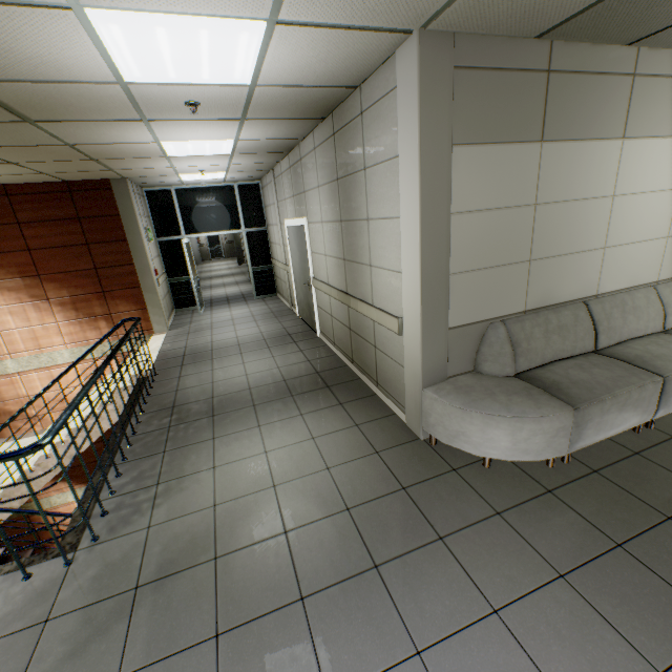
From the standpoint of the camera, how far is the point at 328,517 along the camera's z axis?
8.52ft

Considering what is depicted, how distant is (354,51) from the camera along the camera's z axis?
2467 millimetres

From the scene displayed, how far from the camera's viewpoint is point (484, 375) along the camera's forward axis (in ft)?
10.5

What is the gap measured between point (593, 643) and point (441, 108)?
3.37 meters

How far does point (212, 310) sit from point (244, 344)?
11.6 ft

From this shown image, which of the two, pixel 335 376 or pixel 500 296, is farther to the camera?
pixel 335 376

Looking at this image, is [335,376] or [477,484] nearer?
[477,484]

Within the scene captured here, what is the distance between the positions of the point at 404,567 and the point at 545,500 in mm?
1234

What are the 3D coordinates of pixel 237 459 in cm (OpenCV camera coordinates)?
(-97, 122, 334)

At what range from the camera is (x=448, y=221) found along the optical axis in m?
2.75

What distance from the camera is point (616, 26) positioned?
248cm

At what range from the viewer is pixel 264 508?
273 centimetres

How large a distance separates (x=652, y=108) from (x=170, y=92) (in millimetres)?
4404

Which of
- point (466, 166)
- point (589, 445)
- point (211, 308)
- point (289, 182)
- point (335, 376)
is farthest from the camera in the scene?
point (211, 308)

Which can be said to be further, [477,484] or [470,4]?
[477,484]

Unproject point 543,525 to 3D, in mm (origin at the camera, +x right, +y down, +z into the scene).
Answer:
(1457, 1332, 2361)

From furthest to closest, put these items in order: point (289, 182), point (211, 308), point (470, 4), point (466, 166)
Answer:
point (211, 308)
point (289, 182)
point (466, 166)
point (470, 4)

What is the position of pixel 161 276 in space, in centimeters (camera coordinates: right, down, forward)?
(-431, -146, 829)

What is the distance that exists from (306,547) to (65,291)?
24.8 feet

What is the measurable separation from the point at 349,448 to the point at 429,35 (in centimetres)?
337

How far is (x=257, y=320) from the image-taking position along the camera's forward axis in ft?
26.3

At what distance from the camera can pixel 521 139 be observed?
9.14 feet

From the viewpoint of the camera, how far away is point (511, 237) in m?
3.05
